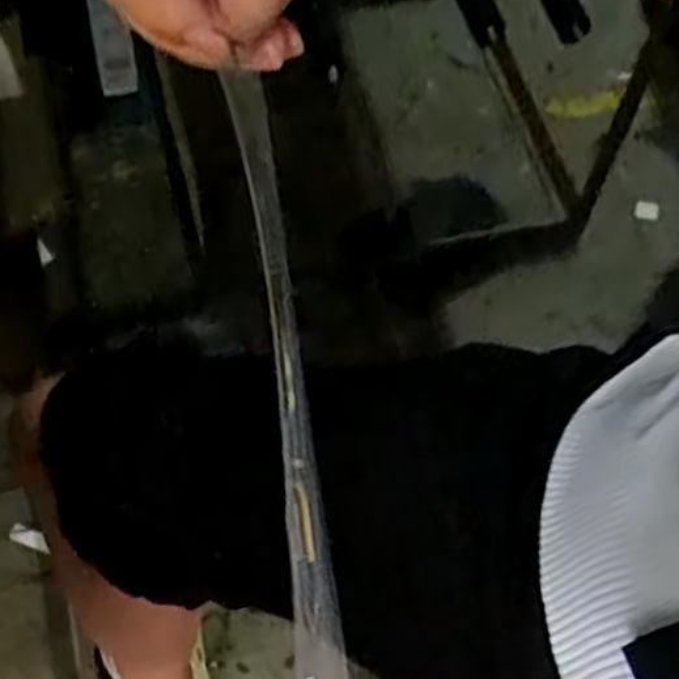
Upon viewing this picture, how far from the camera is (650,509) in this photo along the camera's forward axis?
363 millimetres

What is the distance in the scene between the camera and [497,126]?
1381 millimetres

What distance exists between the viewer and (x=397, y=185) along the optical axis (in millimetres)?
1341

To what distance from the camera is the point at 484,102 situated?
1.366 metres

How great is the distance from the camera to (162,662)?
0.905m

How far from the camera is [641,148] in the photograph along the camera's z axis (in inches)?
49.34

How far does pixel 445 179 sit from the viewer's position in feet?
4.533

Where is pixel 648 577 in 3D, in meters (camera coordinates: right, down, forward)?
(0.121, 0.095, 0.351)

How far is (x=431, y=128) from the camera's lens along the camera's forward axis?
52.43 inches

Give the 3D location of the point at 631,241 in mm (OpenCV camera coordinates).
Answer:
(395, -123, 1296)

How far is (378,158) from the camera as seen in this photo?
1314 mm
